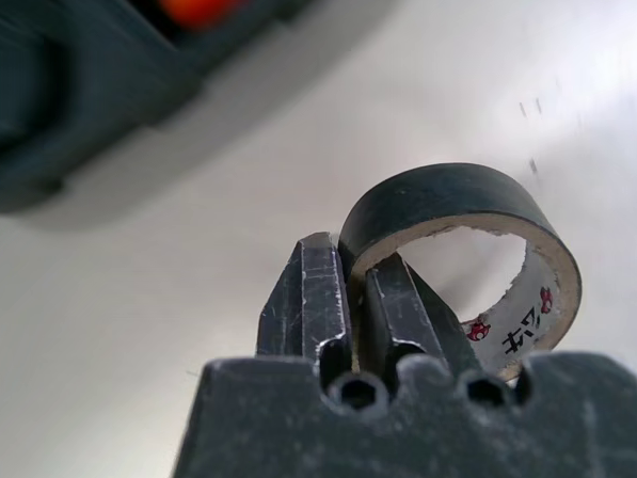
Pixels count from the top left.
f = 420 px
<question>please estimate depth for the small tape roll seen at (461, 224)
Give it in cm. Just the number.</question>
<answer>8</answer>
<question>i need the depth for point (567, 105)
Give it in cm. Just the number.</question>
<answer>13</answer>
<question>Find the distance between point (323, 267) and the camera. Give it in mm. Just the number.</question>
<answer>77</answer>
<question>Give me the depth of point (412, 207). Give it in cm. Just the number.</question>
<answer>8</answer>
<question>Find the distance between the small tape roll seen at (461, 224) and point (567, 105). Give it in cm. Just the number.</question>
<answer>9</answer>
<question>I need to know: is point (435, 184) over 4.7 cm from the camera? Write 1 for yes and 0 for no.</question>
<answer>1</answer>
